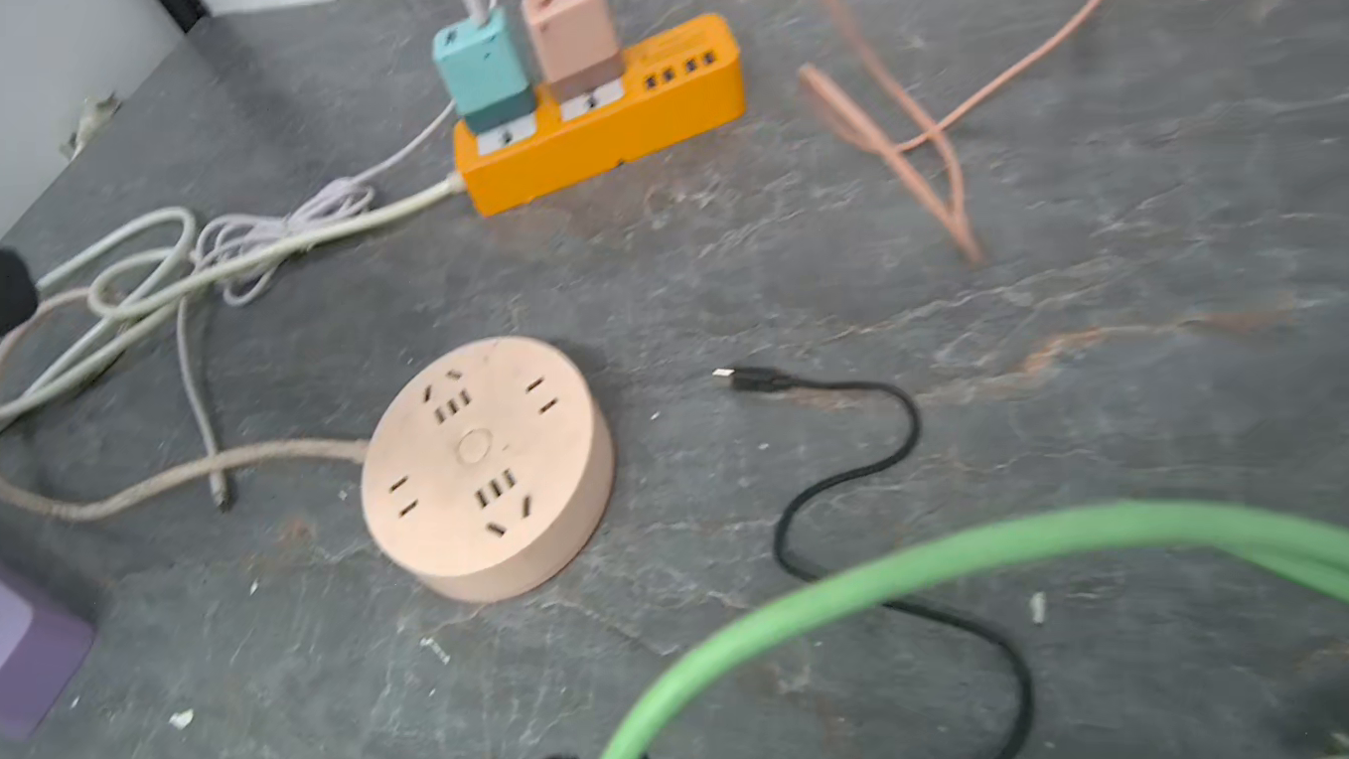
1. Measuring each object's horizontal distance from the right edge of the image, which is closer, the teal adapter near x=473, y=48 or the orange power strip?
the orange power strip
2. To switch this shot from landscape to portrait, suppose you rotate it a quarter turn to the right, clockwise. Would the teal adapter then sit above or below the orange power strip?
above
